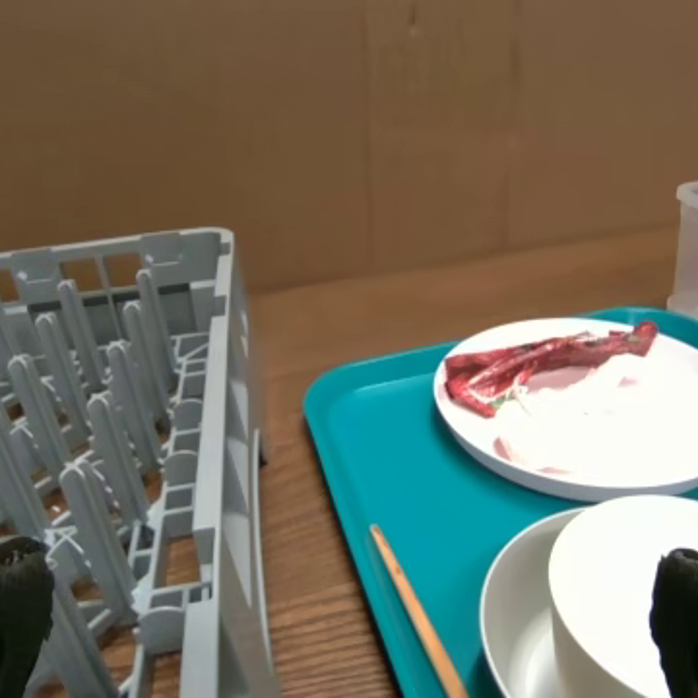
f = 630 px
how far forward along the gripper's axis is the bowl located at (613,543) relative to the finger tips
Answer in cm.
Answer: 8.2 cm or so.
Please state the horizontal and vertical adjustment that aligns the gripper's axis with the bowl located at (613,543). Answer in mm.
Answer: Shift 83 mm right and 70 mm down.
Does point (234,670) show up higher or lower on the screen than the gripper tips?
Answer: In the photo, point (234,670) appears lower than the gripper tips.
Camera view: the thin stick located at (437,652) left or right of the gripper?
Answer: The answer is right.
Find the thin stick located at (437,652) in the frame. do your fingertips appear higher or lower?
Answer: In the frame, the fingertips appear higher than the thin stick located at (437,652).
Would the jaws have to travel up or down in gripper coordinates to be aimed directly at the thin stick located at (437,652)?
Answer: The gripper should go down.
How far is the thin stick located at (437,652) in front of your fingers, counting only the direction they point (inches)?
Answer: Looks like 4.3 in.
